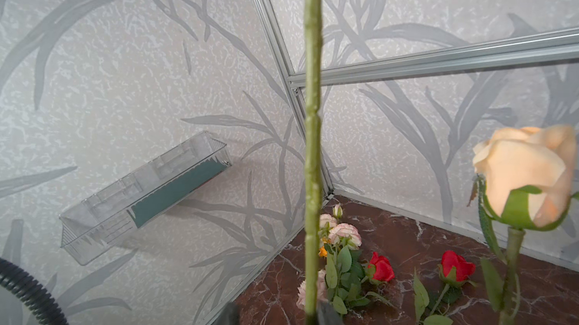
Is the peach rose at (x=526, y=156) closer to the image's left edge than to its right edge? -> no
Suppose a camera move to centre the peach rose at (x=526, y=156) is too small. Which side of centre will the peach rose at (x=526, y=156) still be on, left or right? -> right
